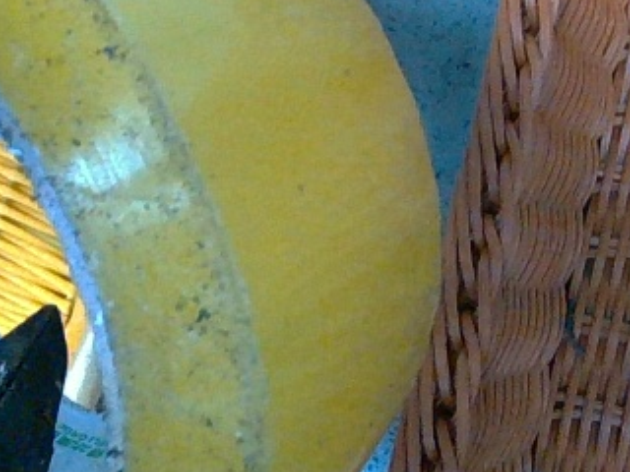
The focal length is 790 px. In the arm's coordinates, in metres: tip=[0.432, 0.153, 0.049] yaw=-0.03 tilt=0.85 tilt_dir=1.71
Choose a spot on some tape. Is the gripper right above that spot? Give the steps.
Tape: at (182, 77)
Where the gripper would land: (369, 327)
Offset right in the image ≈ -0.009 m
Offset up in the image ≈ 0.016 m
Image right, in the arm's axes = (cos(yaw), sin(yaw)) = (cos(-0.03), sin(-0.03)) = (1.000, -0.030)
Image up, in the arm's axes = (-sin(yaw), cos(yaw)) = (0.030, 1.000)
Move = offset right × image right + offset up × image up = -0.009 × (1.000, -0.030) + 0.016 × (0.030, 1.000) = (-0.009, 0.016) m
Goal = tip + move = (0.432, 0.153) + (-0.009, 0.016) = (0.423, 0.169) m
Length of the move = √((-0.009)² + 0.016²) = 0.018 m
Lined up (within 0.02 m)? 0.018 < 0.02, so yes
